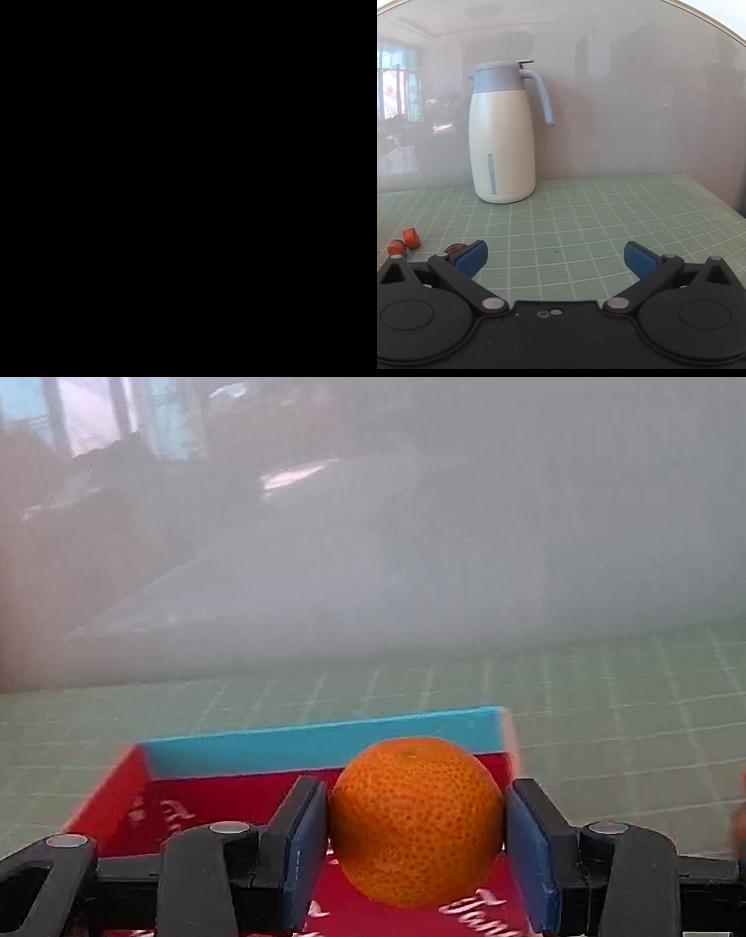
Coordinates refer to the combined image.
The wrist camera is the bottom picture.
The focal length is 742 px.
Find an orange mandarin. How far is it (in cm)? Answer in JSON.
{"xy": [416, 818], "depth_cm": 13.3}
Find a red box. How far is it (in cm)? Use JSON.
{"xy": [469, 935], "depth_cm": 25.3}
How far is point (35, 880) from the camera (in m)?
0.085
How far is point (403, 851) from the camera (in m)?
0.132
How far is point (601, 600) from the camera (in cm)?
51.9
